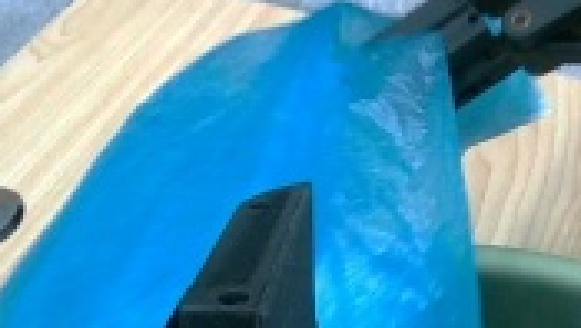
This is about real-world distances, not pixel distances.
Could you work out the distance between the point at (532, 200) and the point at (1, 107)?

Somewhere around 36.2 cm.

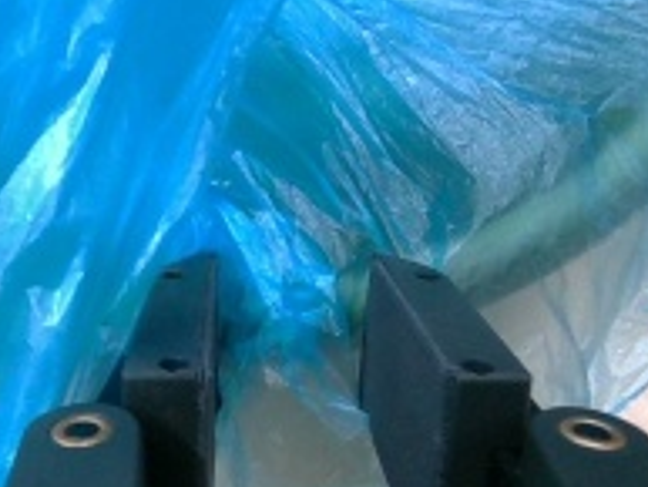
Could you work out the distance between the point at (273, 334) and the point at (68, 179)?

Somewhere around 4.7 cm.

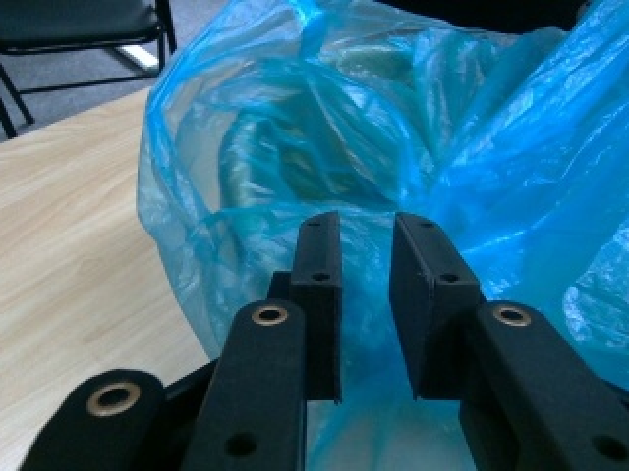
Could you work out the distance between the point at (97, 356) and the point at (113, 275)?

Somewhere around 6.9 cm.

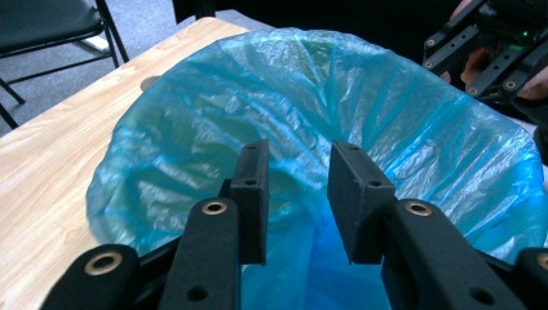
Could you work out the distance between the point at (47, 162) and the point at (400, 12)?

Somewhere around 121.3 cm.

